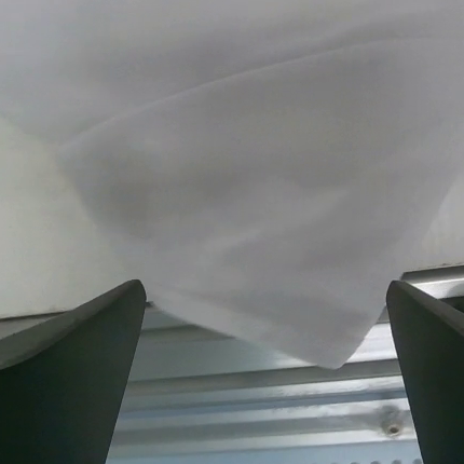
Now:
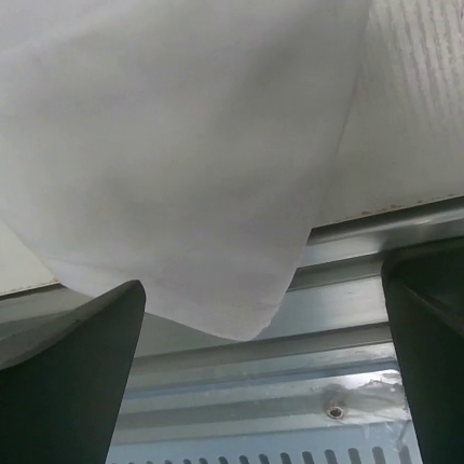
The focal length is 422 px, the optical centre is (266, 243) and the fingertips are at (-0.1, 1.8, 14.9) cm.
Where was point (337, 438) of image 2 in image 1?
[387, 451]
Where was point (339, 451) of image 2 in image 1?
[385, 462]
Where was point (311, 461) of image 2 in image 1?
out of view
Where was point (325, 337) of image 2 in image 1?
[385, 364]
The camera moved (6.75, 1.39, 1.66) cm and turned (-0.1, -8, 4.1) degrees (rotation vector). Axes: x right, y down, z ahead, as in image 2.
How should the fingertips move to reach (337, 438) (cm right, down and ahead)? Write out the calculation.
Match in image 1: (387, 451)
Lens distortion: small
With the camera's turn undone = (387, 451) rotated by (0.1, 8, -4.1) degrees = (469, 450)
Parallax in x = 469 - 337 = 132 px
Pixels from centre = 469 - 266 = 203 px
Depth = (focal length * move right - pixels from centre * move ahead) / parallax = (422 * 6.75 - 203 * 1.66) / 132 = (2848.5 - 336.98) / 132 = 2511.52 / 132 = 19.0 cm
Right of the camera = (x - centre x) * depth / focal length = (337 - 266) * 19.0 / 422 = 3.2 cm
Down from the camera = (y - centre y) * depth / focal length = (438 - 243) * 19.0 / 422 = 8.8 cm
From the fingertips = (right, down, depth) - fingertips = (3.2, 8.8, 19.0) - (-0.1, 1.8, 14.9) = (3.3, 7.0, 4.1) cm
Would the fingertips close on that exact spot? no
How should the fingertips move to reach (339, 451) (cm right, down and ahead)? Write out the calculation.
Match in image 1: (385, 462)
Lens distortion: small
With the camera's turn undone = (385, 462) rotated by (0.1, 8, -4.1) degrees = (468, 461)
Parallax in x = 468 - 339 = 129 px
Pixels from centre = 468 - 266 = 202 px
Depth = (focal length * move right - pixels from centre * move ahead) / parallax = (422 * 6.75 - 202 * 1.66) / 129 = (2848.5 - 335.32) / 129 = 2513.18 / 129 = 19.5 cm
Right of the camera = (x - centre x) * depth / focal length = (339 - 266) * 19.5 / 422 = 3.4 cm
Down from the camera = (y - centre y) * depth / focal length = (451 - 243) * 19.5 / 422 = 9.6 cm
From the fingertips = (right, down, depth) - fingertips = (3.4, 9.6, 19.5) - (-0.1, 1.8, 14.9) = (3.5, 7.8, 4.6) cm
Would the fingertips close on that exact spot? no
